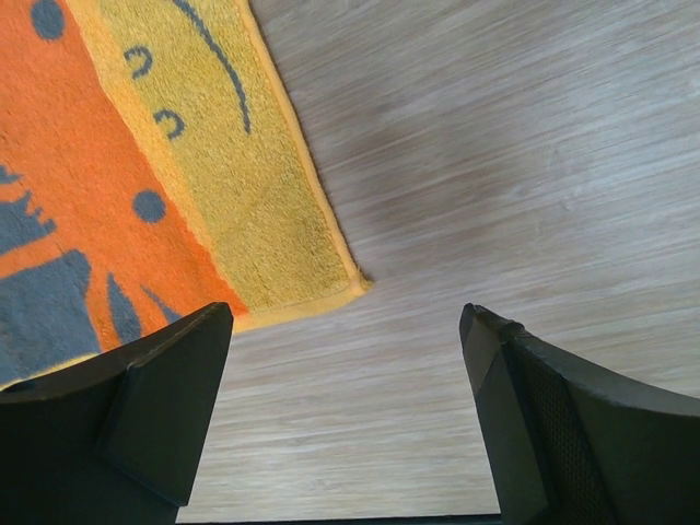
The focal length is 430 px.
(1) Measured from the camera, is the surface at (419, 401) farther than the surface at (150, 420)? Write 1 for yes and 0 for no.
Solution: 1
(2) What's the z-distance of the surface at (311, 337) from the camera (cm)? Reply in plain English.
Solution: Somewhere near 23 cm.
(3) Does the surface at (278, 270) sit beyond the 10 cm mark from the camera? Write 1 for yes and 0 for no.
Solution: 1
